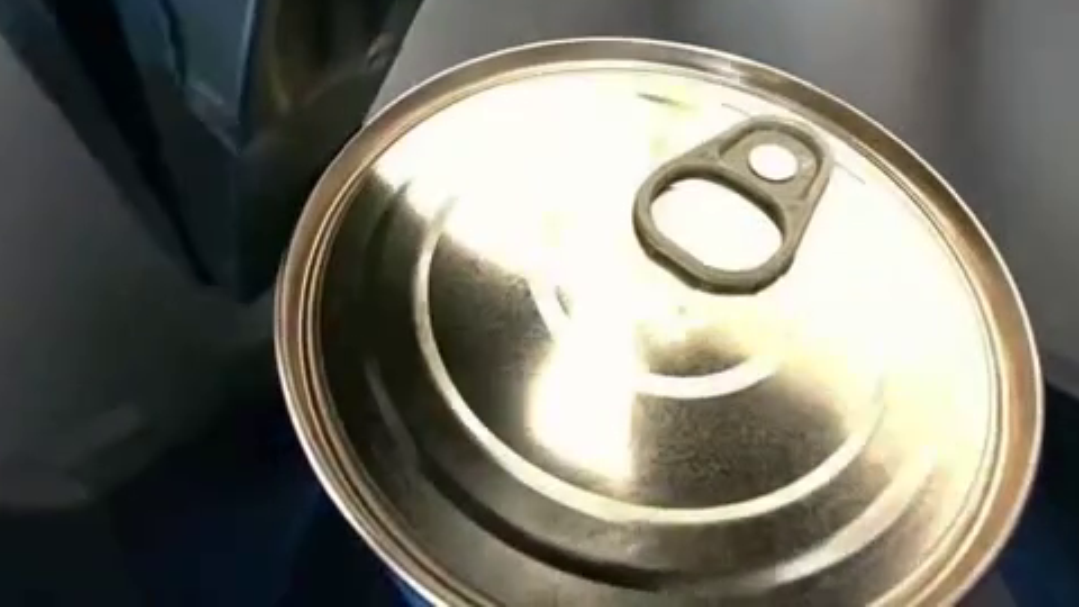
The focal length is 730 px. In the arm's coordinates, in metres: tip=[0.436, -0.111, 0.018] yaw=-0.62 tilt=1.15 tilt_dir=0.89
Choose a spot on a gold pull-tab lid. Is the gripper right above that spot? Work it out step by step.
Gold pull-tab lid: at (659, 327)
Going straight down, the gripper lands at: (633, 336)
Gap right in the picture ≈ -0.002 m
Gap up in the picture ≈ -0.014 m
Picture right, in the arm's axes = (cos(yaw), sin(yaw)) = (cos(-0.62), sin(-0.62)) = (0.814, -0.581)
Picture up, in the arm's axes = (-sin(yaw), cos(yaw)) = (0.581, 0.814)
Move = gap right · picture right + gap up · picture up = -0.002 · (0.814, -0.581) + (-0.014) · (0.581, 0.814) = (-0.010, -0.010) m
New position = tip + move = (0.436, -0.111) + (-0.010, -0.010) = (0.426, -0.121) m
Distance to move = √((-0.010)² + (-0.010)²) = 0.014 m
Lined up (within 0.02 m)? 0.014 < 0.02, so yes
